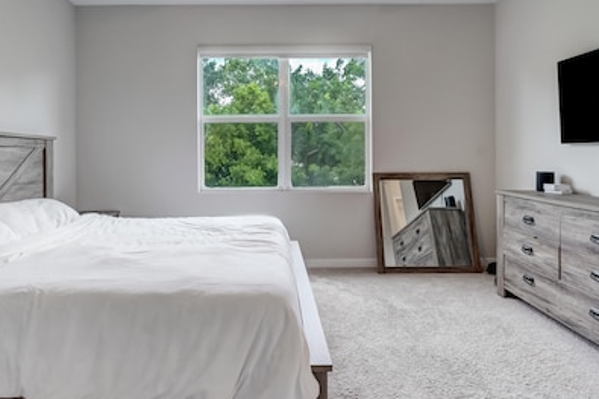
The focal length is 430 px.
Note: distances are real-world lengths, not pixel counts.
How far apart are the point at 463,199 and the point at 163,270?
3.37 metres

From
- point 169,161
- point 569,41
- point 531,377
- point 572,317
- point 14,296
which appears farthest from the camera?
point 169,161

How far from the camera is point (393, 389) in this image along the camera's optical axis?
7.18ft

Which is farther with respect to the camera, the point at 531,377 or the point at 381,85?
the point at 381,85

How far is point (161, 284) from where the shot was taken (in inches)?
62.5

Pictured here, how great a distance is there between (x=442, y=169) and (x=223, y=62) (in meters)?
2.42

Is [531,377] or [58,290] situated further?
[531,377]

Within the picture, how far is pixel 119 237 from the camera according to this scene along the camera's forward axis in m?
2.48

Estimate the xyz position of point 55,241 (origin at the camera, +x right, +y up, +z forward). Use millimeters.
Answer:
(-1354, -229, 2324)

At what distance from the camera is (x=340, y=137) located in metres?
4.33

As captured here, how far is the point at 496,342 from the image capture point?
2747 mm

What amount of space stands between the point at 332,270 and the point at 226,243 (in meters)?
2.09

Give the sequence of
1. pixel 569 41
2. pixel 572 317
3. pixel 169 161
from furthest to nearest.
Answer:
pixel 169 161 → pixel 569 41 → pixel 572 317

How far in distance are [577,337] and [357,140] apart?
7.74ft

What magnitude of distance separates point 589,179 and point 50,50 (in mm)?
4384

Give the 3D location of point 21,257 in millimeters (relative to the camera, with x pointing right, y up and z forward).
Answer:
(-1300, -264, 1961)

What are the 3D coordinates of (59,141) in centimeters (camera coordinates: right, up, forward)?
(-219, 53, 374)

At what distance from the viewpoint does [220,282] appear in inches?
63.5

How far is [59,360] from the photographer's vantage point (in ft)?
4.84

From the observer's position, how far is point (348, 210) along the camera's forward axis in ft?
14.1

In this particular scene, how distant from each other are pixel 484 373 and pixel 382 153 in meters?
2.35

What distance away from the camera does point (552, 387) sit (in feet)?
7.42

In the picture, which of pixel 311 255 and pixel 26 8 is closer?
pixel 26 8
